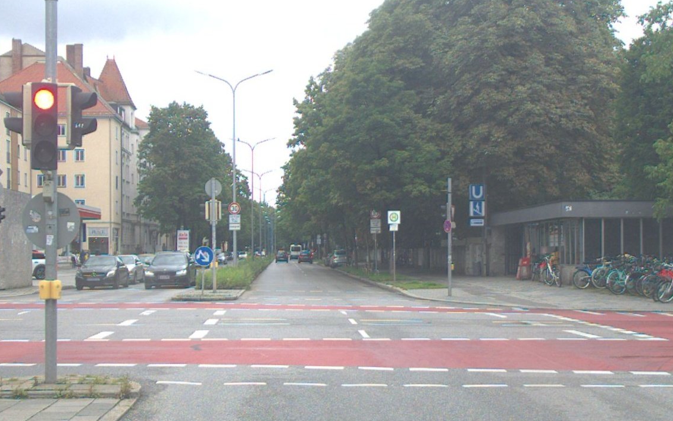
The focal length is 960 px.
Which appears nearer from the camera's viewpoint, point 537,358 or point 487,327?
point 537,358

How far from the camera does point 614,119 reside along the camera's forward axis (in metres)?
42.0

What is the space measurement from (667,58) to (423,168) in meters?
16.8

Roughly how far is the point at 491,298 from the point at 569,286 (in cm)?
552

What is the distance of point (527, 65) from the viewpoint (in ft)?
154

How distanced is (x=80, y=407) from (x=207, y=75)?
4306 cm

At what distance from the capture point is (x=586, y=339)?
55.3 ft

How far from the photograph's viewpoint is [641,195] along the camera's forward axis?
4123 centimetres

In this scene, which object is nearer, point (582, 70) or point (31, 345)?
point (31, 345)

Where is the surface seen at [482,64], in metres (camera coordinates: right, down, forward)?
(7.28, -6.92, 48.32)

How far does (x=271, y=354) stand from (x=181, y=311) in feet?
32.7

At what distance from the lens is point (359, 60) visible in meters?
54.7

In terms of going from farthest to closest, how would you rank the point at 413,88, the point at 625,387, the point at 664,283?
the point at 413,88 → the point at 664,283 → the point at 625,387

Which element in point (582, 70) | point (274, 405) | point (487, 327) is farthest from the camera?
point (582, 70)

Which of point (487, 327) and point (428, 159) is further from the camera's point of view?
point (428, 159)

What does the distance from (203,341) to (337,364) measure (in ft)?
12.8

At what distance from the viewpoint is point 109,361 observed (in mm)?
13249

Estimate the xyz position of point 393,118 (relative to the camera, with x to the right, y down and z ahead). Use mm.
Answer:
(2801, -4300, 47524)

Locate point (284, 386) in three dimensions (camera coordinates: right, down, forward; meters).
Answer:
(-0.59, 1.91, 10.87)

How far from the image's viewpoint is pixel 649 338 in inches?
672

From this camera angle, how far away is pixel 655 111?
131ft

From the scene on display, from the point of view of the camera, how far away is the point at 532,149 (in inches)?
1875

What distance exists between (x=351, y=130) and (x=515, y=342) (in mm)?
32180
